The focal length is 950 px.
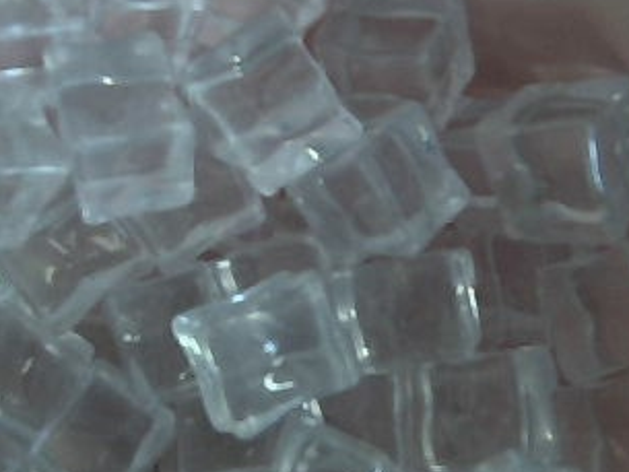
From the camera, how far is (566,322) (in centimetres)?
16.9

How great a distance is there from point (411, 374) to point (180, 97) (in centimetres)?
6.4

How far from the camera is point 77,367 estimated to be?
17.2cm

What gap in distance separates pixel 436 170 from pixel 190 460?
0.227ft

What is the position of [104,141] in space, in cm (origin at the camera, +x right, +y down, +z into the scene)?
(-3.6, -1.6, 16.3)

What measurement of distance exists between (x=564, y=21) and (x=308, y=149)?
49 mm

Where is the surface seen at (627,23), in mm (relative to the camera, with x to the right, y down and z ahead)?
(50, -34, 154)

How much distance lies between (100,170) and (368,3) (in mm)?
57

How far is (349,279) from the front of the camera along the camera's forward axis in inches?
6.74

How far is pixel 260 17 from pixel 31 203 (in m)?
0.05

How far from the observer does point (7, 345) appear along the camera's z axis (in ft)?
0.56

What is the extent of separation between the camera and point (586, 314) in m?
0.17

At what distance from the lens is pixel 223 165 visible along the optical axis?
170mm

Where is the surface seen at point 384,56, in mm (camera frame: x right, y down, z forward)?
(13, -32, 173)

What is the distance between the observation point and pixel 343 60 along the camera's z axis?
174 mm

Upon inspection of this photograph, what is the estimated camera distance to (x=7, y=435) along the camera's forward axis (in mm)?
171

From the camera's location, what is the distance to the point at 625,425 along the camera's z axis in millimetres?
165

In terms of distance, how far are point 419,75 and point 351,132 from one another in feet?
0.05
